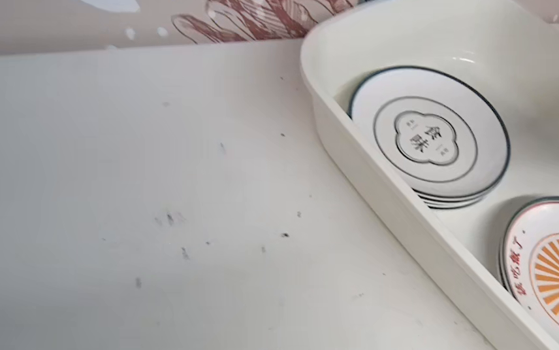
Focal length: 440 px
- Distance of point <37, 121> from the lens?
A: 19.3 inches
B: 35.9 inches
C: 10.4 inches
D: 5.6 inches
- A
- nearer the camera? point <266, 1> or point <272, 263>
A: point <272, 263>
B: point <266, 1>
- A
- Looking at this photo, what's the depth of point <85, 46>?
A: 35.6 inches
B: 22.2 inches
- B
- Work out how far point <339, 118> is from the camera's viewpoint.
A: 7.7 inches
B: 29.3 inches
C: 15.0 inches
- C
- Which lies at the greater depth: point <153, 29> or point <471, 108>?
A: point <471, 108>
B: point <153, 29>
- B
- Distance, point <339, 118> to point <272, 263>?
A: 5.2 inches
B: 0.5 inches
C: 2.4 inches
D: 1.1 inches
- A
- how far apart point <471, 108> and point <266, 1>
A: 17.9 inches
B: 10.4 inches
C: 6.1 inches
- B
